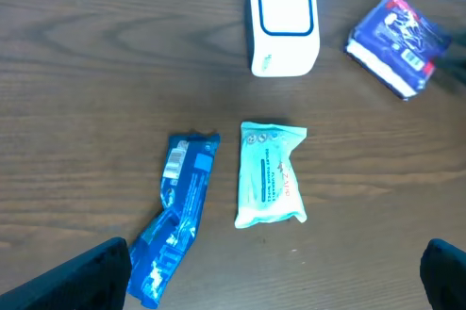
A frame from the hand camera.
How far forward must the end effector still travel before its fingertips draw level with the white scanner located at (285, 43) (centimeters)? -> 33.3 centimeters or so.
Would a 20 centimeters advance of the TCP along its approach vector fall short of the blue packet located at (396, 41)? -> Yes
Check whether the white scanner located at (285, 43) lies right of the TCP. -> Yes
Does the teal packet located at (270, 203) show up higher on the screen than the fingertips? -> Yes.
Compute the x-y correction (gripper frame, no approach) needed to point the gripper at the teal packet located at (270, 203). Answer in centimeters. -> It's 0.4 centimeters to the left and 13.4 centimeters down.
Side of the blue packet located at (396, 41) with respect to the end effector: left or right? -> Right, I think.
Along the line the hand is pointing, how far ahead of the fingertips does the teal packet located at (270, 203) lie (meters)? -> Around 0.209 meters to go.
